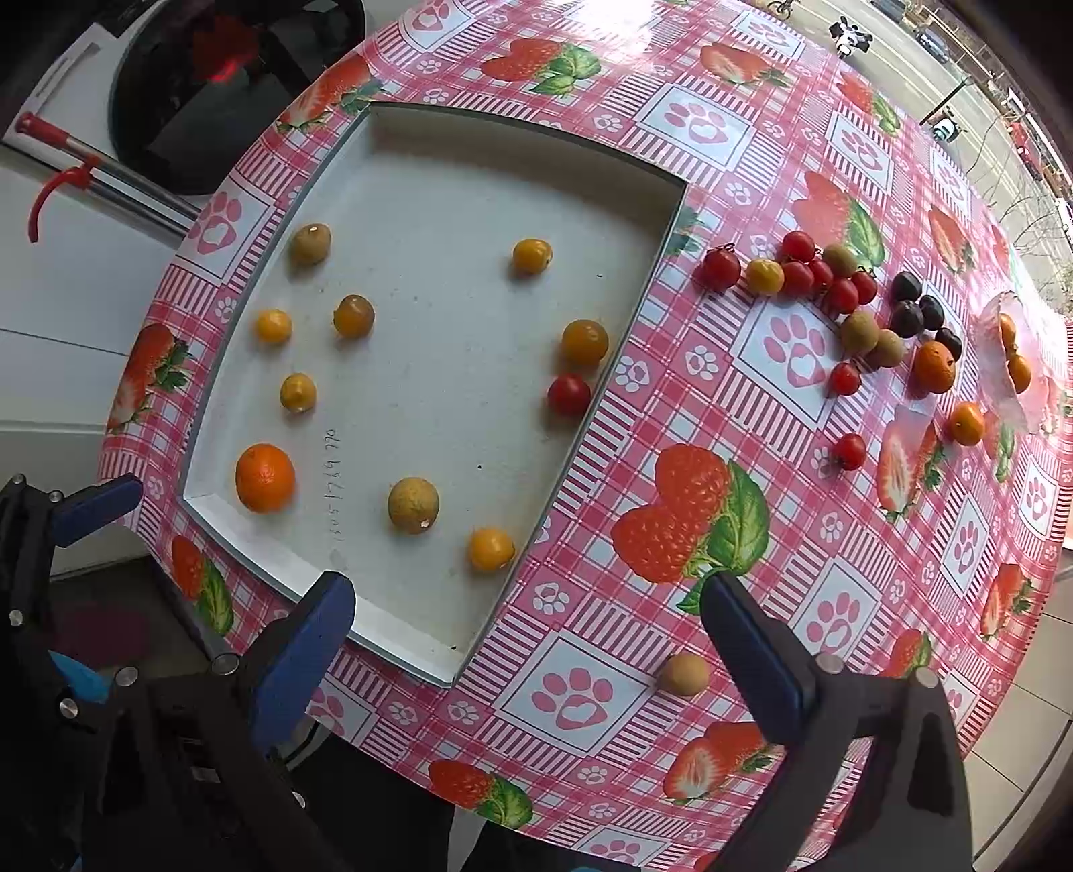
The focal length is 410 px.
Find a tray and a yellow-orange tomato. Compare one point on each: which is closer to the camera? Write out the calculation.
Tray: at (426, 198), depth ~ 21.4 cm
Yellow-orange tomato: at (583, 337), depth ~ 19.3 cm
Compare the depths: 19.3 < 21.4
Closer to the camera: yellow-orange tomato
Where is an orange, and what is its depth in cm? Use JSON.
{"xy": [262, 470], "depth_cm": 19.1}
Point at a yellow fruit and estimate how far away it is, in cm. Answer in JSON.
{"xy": [273, 322], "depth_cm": 20.5}
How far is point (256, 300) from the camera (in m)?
0.202
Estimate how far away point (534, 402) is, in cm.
21.1
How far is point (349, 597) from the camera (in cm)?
10.3
